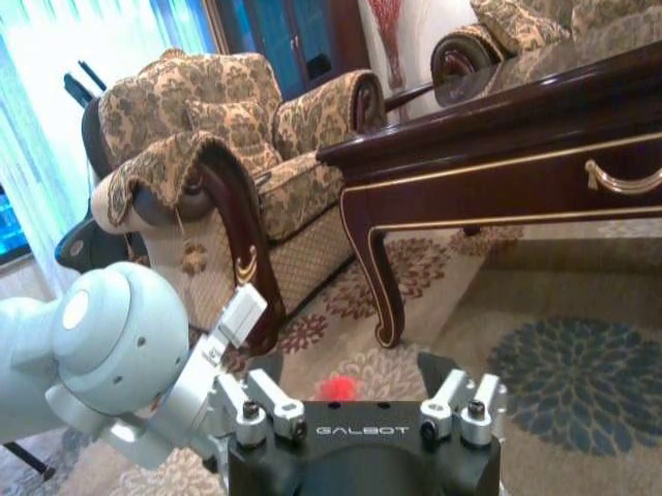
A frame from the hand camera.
Judging from the image, how far is point <318, 118> from point <325, 345>? Reply in plain English. -> In the real scene, point <318, 118> and point <325, 345> are separated by 93.8 centimetres, point to point.
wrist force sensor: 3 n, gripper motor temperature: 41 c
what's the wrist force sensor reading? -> 3 n
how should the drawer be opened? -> pull gently on its gold handle
Distance, point <592, 119> to the dark table at <497, 155>? Reply in plain English. -> Point <592, 119> and the dark table at <497, 155> sit about 15.8 centimetres from each other.
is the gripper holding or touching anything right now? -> no, it looks empty
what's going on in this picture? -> a robot gripper is down low in a living room, facing a floral armchair, a dark wooden table with gold trim and a patterned carpet, with a small fuzzy red thing on the floor.
